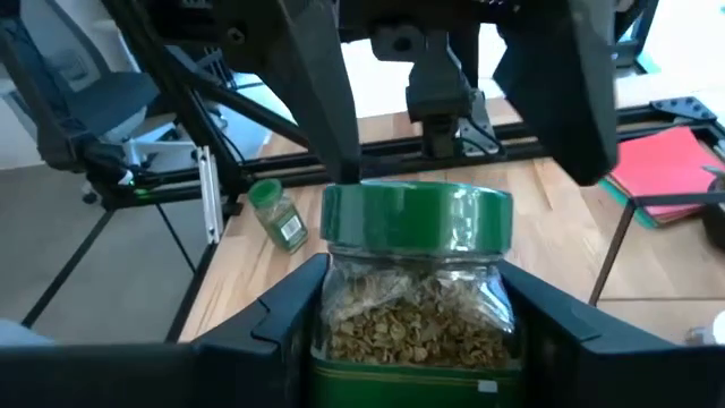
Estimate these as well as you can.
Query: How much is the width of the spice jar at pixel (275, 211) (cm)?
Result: approximately 4.7 centimetres
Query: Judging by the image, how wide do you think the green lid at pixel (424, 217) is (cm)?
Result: approximately 1.3 centimetres
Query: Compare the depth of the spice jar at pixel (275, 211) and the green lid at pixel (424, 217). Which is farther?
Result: the spice jar
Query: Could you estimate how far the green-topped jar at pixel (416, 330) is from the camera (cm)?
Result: approximately 6.9 centimetres
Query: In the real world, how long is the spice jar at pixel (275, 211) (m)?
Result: approximately 0.111 metres
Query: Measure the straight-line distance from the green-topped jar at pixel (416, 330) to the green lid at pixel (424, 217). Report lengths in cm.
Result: approximately 2.1 centimetres
